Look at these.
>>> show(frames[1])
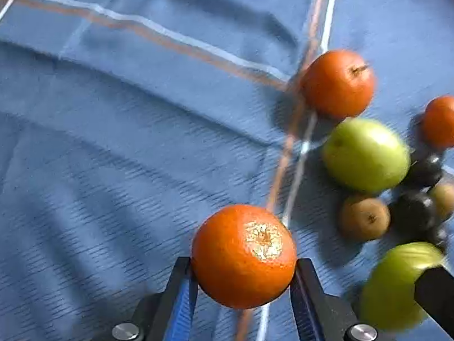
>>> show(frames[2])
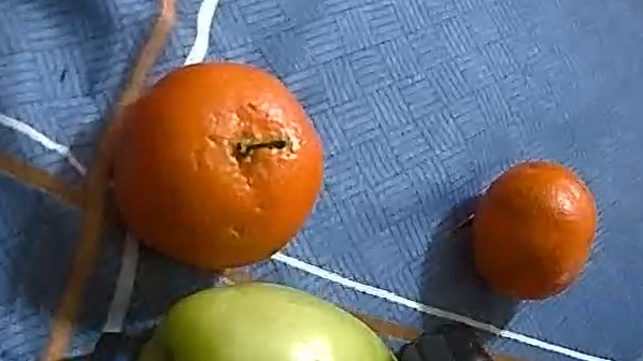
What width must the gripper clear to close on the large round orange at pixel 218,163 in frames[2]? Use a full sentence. To grasp the large round orange at pixel 218,163 in frames[2], the gripper must open about 0.039 metres.
